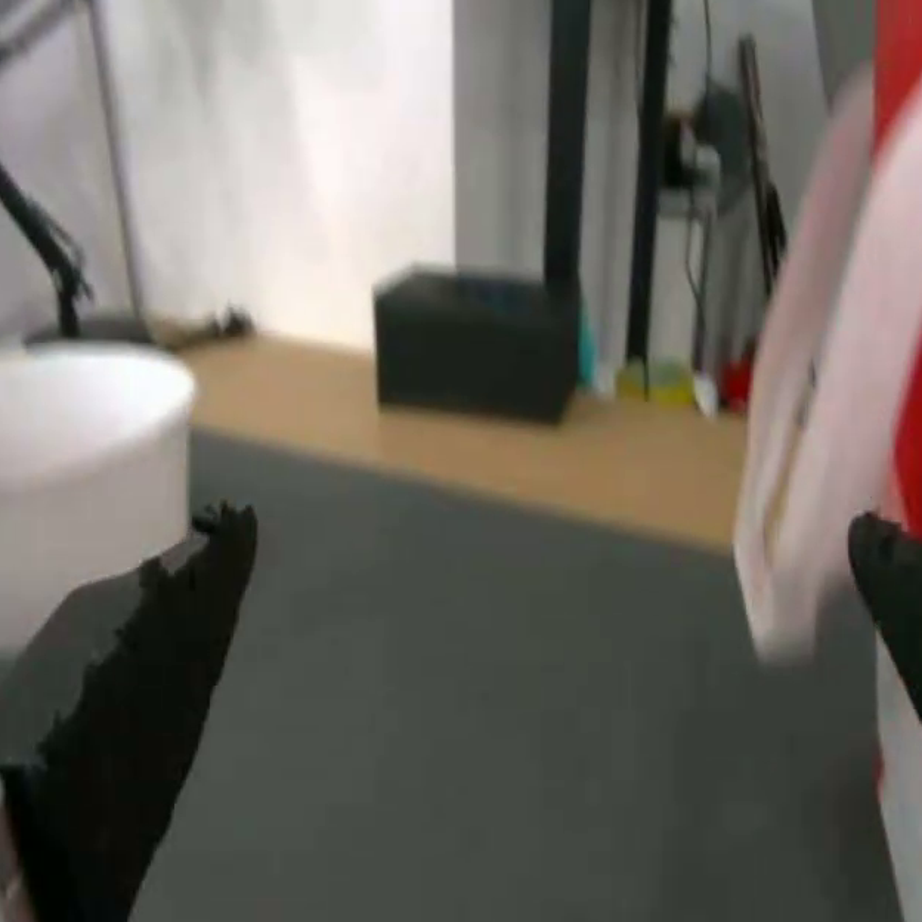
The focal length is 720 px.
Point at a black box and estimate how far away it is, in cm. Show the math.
Location: (466, 342)
Edges: (376, 333), (578, 355)
Apparent size = √((578 − 376)² + (355 − 333)²) = 203 px
Real size ≈ 21.6 cm
Depth = focal length × real size ÷ apparent size = 720 × 21.6 ÷ 203 = 76.6 cm
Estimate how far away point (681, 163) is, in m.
2.086
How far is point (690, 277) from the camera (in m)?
2.011
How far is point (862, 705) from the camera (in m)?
0.442
